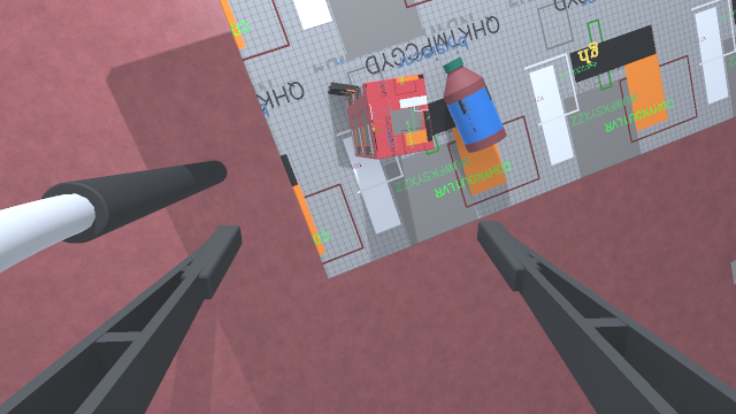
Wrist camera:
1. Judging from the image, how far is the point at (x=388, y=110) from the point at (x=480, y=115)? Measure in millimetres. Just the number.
207
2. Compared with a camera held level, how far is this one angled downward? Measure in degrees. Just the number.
77
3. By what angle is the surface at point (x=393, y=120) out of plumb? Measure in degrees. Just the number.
90
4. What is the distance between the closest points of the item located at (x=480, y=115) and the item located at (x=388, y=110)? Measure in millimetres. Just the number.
82
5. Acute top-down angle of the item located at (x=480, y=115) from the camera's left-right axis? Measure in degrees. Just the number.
62
